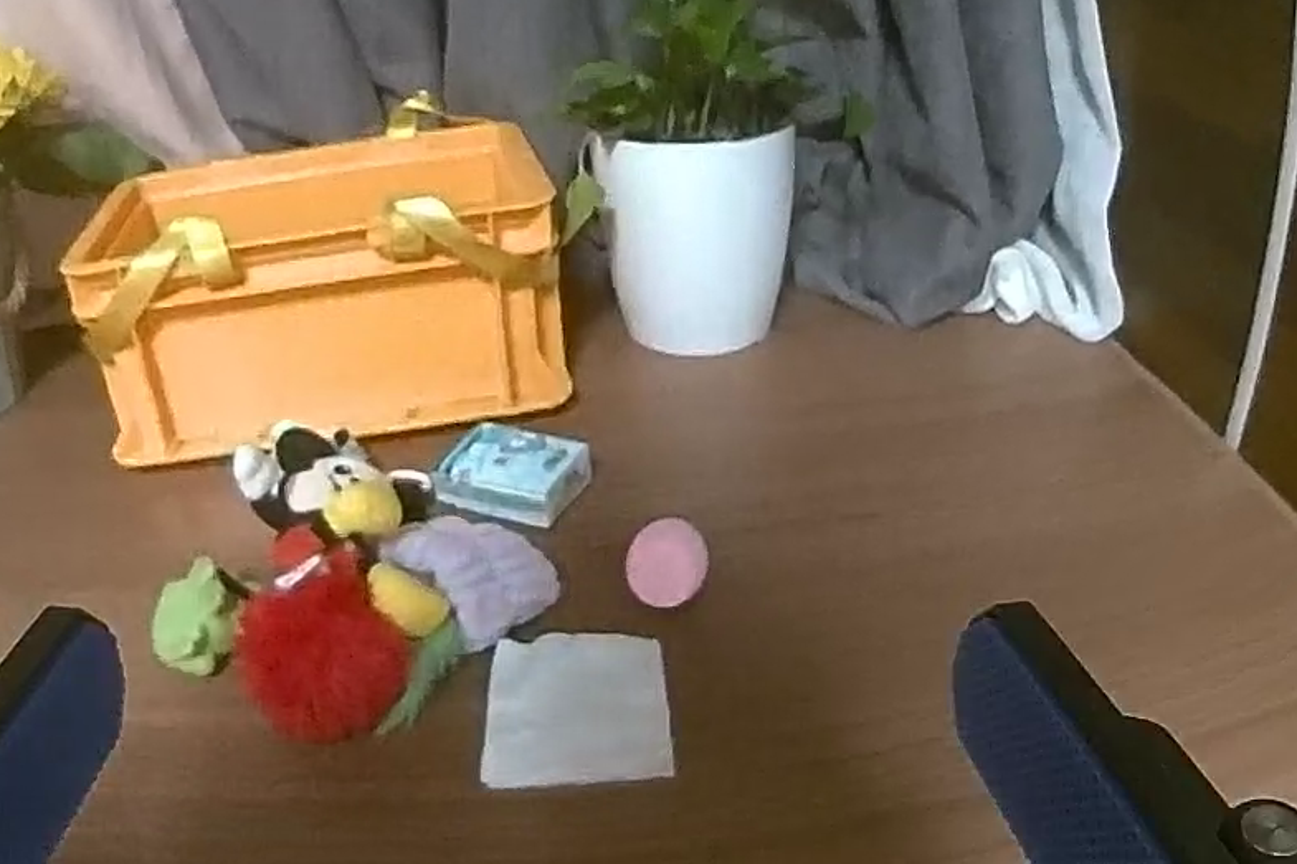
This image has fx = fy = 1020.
Q1. If a tool sweeps the red fuzzy ball at pixel <323, 656> leftward in the camera image, does the red fuzzy ball at pixel <323, 656> get closer to the white potted plant?
a. yes
b. no
A1. b.

Q2. Pulling the green frog to centre it in the picture: is the leading edge its right or left side?
a. right
b. left
A2. a.

Q3. If a scanner swept across the photo starting from its right edge, which would it reach first, the green frog or the lilac plush?
a. the green frog
b. the lilac plush
A3. b.

Q4. To decrease the gap between the white potted plant and the red fuzzy ball at pixel <323, 656> by moving only the white potted plant, do I sweep it left or right in the image?
a. left
b. right
A4. a.

Q5. A graduated filter darkens the photo progressively toward its bottom edge. Which of the white potted plant or the blue packet at pixel <511, 473> gets darkened more?
a. the blue packet
b. the white potted plant
A5. a.

